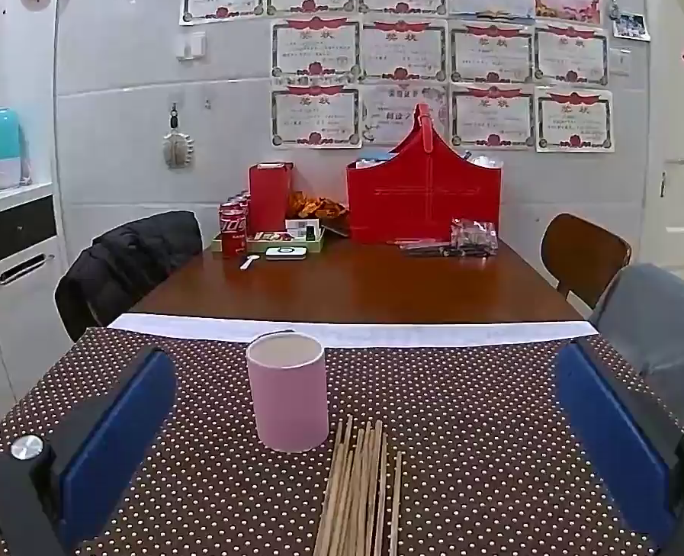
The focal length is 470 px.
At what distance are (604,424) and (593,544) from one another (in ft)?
1.11

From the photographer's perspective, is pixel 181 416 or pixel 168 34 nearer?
pixel 181 416

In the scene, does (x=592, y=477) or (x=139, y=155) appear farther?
(x=139, y=155)

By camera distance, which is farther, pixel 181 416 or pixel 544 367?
pixel 544 367

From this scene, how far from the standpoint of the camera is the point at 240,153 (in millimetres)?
1374

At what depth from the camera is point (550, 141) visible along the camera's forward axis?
4.275ft

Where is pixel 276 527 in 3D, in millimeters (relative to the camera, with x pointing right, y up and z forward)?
(-58, -219, 365)

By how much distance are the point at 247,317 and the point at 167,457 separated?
36.8 cm

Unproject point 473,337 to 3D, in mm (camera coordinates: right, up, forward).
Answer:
(200, -94, 697)

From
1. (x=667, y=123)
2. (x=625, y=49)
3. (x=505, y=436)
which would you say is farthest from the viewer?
(x=667, y=123)

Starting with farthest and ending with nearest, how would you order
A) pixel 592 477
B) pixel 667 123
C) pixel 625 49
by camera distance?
pixel 667 123
pixel 625 49
pixel 592 477

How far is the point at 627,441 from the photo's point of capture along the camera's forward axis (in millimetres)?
73

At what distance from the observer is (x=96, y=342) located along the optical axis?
0.66 metres

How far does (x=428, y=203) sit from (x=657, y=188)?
2.911 ft

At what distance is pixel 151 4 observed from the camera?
1.23 meters

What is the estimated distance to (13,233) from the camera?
1235 millimetres

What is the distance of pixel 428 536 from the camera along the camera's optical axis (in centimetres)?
35.3

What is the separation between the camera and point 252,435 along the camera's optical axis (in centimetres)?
49.2

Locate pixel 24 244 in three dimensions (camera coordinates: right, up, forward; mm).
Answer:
(-1047, 73, 1290)

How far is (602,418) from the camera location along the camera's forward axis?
0.08 meters

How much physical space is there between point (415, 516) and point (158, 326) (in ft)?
1.75

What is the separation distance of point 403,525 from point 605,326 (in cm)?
61.4

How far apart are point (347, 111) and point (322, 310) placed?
732mm
